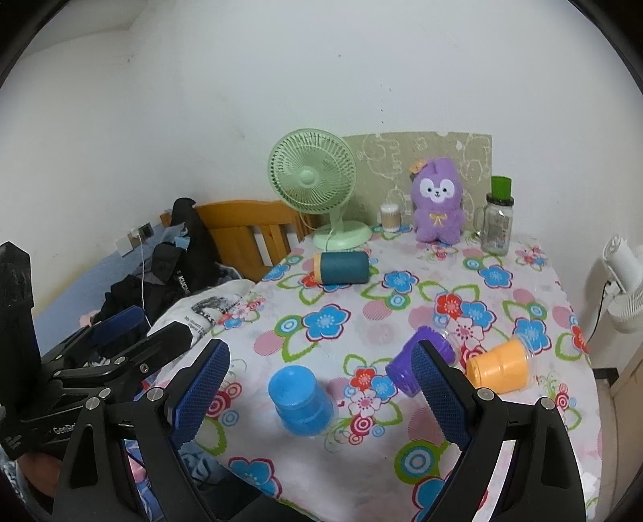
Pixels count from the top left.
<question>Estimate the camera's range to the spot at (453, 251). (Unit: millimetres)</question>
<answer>Around 546mm</answer>
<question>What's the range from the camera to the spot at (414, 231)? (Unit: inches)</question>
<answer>Around 26.4in</answer>
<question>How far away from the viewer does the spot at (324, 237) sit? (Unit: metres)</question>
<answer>Around 0.691m</answer>
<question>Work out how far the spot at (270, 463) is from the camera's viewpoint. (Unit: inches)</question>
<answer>Around 9.0in</answer>
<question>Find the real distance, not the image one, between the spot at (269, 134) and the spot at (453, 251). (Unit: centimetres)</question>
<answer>Around 67.5cm</answer>
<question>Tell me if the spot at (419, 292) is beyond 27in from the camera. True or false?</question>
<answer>False</answer>
